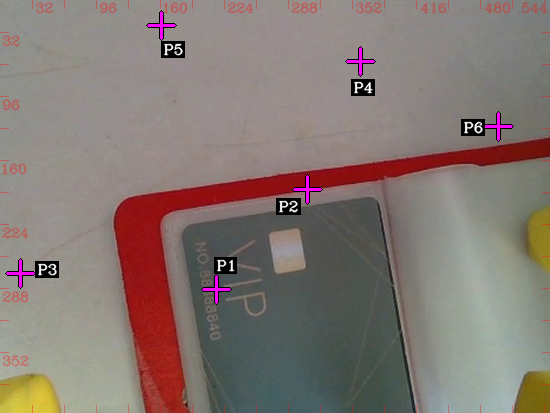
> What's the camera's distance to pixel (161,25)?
Maybe 134 millimeters.
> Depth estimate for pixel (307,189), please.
Depth: 133 millimeters.
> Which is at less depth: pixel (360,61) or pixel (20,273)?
Pixel (20,273) is closer to the camera.
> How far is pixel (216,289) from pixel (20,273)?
I get 51 millimeters.
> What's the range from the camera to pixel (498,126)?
Around 152 millimeters.
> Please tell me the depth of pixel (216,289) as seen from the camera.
Maybe 121 millimeters.
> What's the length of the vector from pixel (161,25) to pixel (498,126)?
My estimate is 110 millimeters.
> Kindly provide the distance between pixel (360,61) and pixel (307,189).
About 45 millimeters apart.
